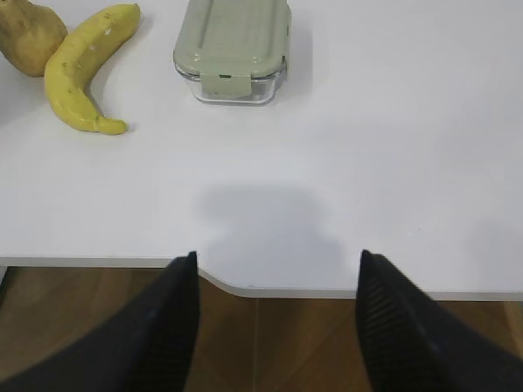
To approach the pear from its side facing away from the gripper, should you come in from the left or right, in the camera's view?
Left
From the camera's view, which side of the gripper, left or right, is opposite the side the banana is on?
Right
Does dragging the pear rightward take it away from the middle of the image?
No
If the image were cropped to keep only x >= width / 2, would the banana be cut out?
Yes
